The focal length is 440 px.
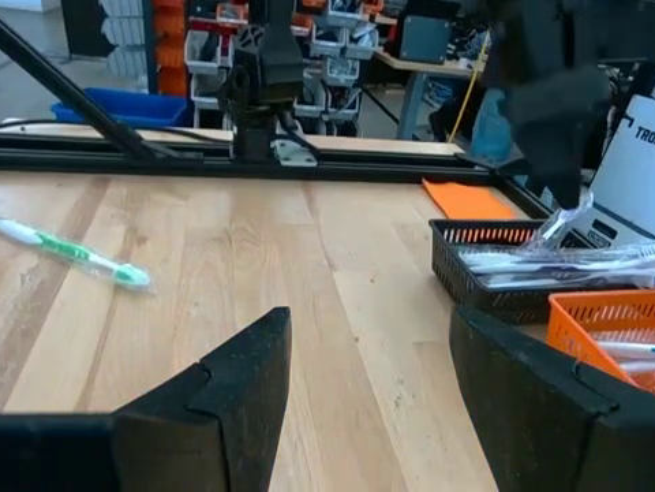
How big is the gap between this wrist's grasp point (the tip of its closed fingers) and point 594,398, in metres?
0.055

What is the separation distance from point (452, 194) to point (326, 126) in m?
1.662

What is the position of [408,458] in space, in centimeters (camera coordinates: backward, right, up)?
(-27.3, 5.0, -13.2)

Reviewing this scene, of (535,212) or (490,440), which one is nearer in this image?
(490,440)

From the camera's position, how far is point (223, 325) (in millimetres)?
350

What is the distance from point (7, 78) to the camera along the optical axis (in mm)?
3321

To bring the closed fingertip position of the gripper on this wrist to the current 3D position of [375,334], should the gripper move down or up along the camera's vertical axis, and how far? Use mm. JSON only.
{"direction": "down", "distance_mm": 53}

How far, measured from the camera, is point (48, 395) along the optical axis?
0.276m

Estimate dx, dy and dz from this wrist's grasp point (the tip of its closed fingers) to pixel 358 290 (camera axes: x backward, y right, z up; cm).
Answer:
(-30.1, 1.8, -2.2)

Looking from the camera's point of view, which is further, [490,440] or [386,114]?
[386,114]

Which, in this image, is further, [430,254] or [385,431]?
[430,254]

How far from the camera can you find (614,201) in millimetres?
2218

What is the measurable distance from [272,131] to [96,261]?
0.914 ft

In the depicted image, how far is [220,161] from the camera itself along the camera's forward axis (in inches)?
22.41

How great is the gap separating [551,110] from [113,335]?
33.5 cm

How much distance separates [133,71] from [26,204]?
7.197ft

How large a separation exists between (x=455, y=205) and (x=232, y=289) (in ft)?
1.087

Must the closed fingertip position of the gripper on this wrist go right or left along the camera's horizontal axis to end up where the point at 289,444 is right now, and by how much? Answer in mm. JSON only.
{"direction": "left", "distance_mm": 34}

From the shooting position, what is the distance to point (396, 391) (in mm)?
316

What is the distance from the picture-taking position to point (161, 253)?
0.420 meters

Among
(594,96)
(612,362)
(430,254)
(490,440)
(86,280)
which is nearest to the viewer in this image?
(490,440)

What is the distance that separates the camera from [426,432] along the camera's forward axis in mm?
290

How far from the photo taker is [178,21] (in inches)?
82.17

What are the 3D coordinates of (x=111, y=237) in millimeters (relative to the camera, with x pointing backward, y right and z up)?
(-430, -212, 9)

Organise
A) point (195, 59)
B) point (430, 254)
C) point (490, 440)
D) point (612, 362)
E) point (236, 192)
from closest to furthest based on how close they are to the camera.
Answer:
point (490, 440) < point (612, 362) < point (430, 254) < point (236, 192) < point (195, 59)

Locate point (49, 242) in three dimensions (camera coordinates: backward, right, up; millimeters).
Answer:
(-397, -252, 3)

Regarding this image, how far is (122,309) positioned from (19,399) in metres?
0.095
